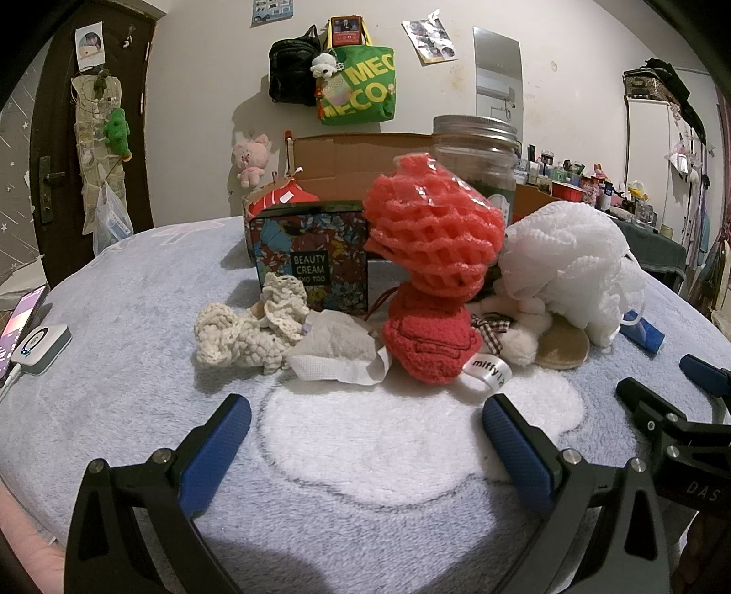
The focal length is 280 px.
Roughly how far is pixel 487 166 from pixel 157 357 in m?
0.224

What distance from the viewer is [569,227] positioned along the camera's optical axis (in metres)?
0.109

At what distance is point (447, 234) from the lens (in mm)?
108

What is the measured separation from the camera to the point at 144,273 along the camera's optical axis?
0.245 m

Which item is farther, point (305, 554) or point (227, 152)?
point (227, 152)

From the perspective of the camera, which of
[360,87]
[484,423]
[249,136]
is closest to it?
[484,423]

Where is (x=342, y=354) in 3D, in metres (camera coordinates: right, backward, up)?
(-0.010, -0.120, -0.016)

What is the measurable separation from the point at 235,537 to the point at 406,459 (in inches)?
2.57

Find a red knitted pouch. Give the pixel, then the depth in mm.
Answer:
[430, 341], 112 mm

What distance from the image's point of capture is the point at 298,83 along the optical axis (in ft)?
2.701

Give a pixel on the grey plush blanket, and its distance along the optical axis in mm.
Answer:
(137, 320), 165 mm

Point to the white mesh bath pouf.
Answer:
(569,261)

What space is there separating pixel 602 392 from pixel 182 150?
5.485ft

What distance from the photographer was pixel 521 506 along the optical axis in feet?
0.223

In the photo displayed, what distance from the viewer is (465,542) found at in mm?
61

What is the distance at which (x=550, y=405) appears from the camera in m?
0.105

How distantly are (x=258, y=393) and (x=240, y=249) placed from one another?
229mm

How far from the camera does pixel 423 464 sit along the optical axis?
8.7cm

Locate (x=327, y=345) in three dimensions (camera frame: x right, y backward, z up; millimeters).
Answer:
(-17, -120, -12)

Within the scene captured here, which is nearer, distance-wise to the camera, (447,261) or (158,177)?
(447,261)
